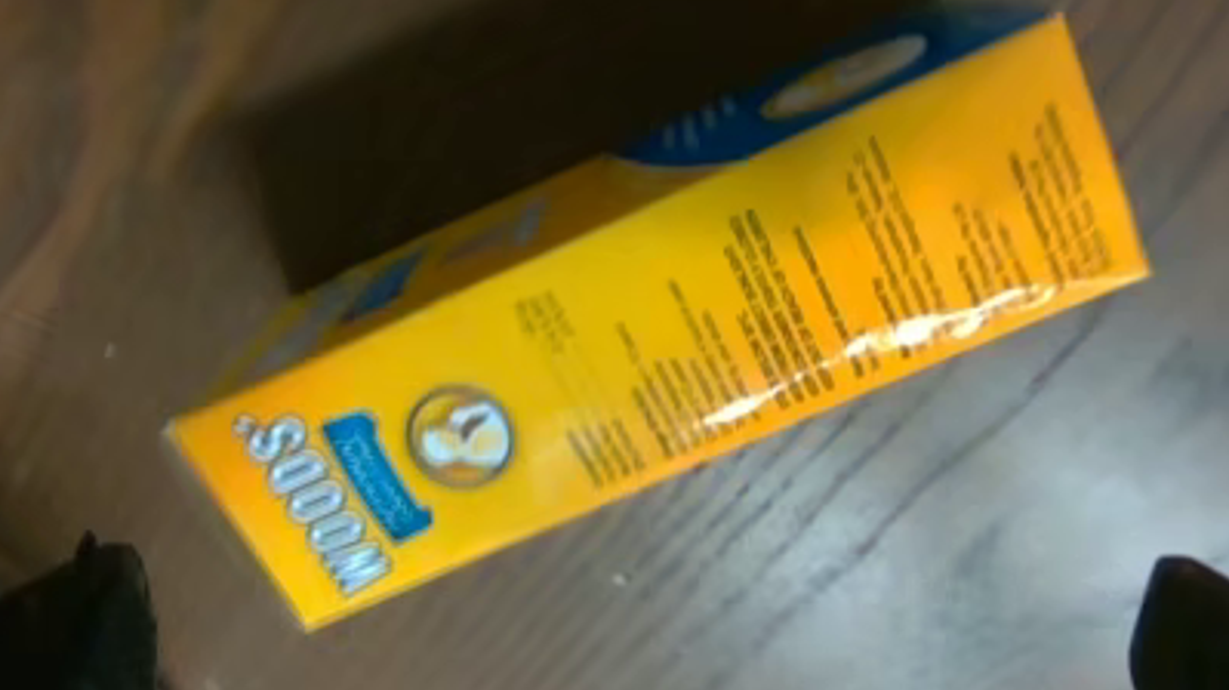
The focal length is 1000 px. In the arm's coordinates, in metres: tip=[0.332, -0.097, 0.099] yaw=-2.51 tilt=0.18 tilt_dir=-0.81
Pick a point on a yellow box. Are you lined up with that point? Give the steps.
Yellow box: at (857, 220)
Going straight down, the gripper lands at: (650, 417)
Error right in the picture: about 0.028 m
Error up in the picture: about 0.029 m
Picture right, in the arm's axes = (cos(yaw), sin(yaw)) = (cos(-2.51), sin(-2.51)) = (-0.807, -0.590)
Picture up, in the arm's axes = (-sin(yaw), cos(yaw)) = (0.590, -0.807)
Move = error right * picture right + error up * picture up = 0.028 * (-0.807, -0.590) + 0.029 * (0.590, -0.807) = (-0.005, -0.040) m
New position = tip + move = (0.332, -0.097) + (-0.005, -0.040) = (0.327, -0.137) m
Distance to move = sqrt((-0.005)^2 + (-0.040)^2) = 0.040 m
Lined up (within 0.02 m)? 0.040 >= 0.02, so no
